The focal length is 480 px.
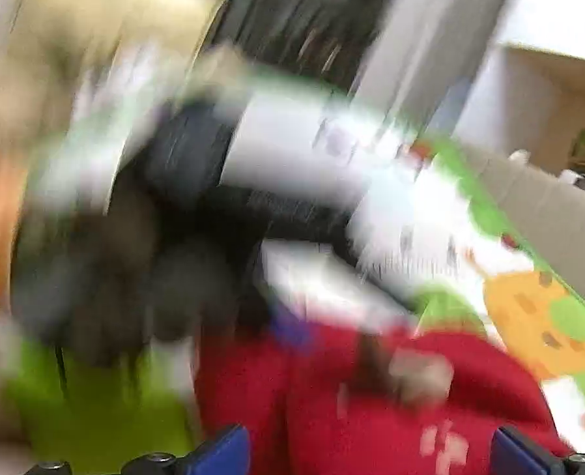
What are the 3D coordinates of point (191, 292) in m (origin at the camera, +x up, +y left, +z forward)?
(-0.025, 0.049, 0.229)

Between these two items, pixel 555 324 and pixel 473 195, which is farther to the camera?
pixel 473 195

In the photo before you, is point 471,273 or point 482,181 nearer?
point 471,273

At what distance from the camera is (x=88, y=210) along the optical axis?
0.223 m

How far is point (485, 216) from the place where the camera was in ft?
2.926

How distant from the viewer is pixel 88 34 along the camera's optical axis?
102.7 cm

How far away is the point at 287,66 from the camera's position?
2.744 metres

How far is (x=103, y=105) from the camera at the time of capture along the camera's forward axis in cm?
88.0

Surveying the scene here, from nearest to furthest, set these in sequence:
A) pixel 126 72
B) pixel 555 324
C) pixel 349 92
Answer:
pixel 555 324 → pixel 126 72 → pixel 349 92

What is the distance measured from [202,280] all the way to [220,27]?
8.756 ft

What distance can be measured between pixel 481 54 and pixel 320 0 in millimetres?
1070

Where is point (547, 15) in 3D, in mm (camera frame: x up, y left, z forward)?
(1066, -1091, 1833)

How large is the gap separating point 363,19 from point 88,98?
224.6 cm

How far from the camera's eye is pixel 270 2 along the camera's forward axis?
8.460ft

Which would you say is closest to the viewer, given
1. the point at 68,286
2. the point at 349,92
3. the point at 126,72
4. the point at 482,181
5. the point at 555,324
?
the point at 68,286

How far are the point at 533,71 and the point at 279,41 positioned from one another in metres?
1.408

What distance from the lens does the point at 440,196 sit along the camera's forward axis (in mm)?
866

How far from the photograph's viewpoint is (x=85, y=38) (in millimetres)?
1028

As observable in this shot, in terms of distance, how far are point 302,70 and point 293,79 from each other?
0.249ft

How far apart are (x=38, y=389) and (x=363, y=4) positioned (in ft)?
9.591

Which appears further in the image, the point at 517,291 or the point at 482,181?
the point at 482,181

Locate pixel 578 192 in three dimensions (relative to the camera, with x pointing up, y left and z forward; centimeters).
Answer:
(19.1, -98.8, 149.5)

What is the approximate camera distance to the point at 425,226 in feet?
2.658
